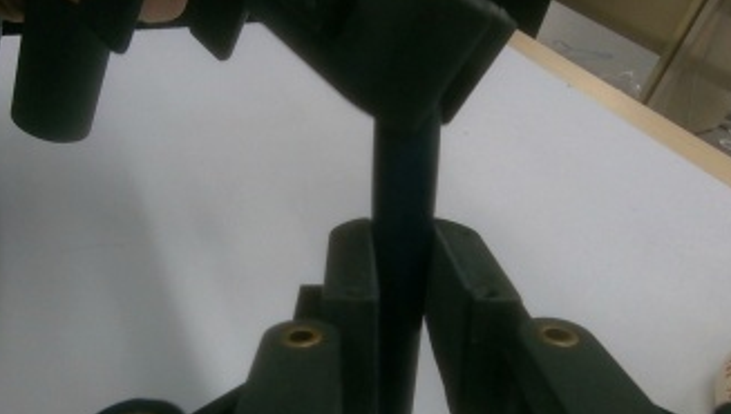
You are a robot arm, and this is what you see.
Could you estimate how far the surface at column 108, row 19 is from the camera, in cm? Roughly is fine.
12 centimeters
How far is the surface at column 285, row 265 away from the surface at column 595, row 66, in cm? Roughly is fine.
208 centimeters
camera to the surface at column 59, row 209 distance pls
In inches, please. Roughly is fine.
10 inches
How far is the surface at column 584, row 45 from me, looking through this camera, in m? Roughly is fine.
2.13 meters
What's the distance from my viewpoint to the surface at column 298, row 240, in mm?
271 millimeters
